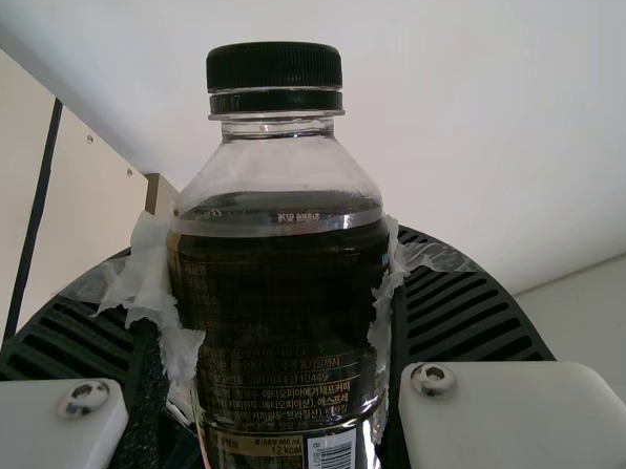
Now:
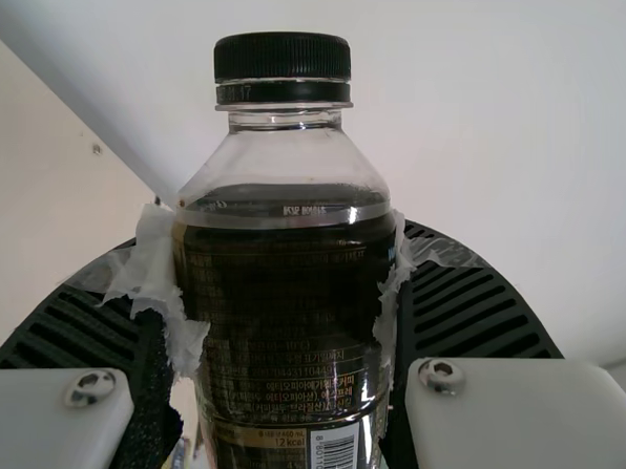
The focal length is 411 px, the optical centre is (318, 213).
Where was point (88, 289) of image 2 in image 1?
on the gripper
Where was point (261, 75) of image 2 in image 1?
moved
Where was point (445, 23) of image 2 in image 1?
out of view
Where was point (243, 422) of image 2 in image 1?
on the gripper
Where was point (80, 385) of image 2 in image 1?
on the gripper
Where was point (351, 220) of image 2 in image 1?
moved
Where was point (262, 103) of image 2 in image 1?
moved
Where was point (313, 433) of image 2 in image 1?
moved
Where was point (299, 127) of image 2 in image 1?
moved
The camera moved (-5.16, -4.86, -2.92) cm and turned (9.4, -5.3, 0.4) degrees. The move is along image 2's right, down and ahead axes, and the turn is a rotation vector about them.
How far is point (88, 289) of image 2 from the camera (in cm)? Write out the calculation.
Match in image 1: it moves with the camera, so can't triangulate
Estimated depth ≈ 9.2 cm
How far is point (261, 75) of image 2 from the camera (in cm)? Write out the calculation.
Match in image 1: it moved, so can't triangulate
Estimated depth ≈ 9.7 cm
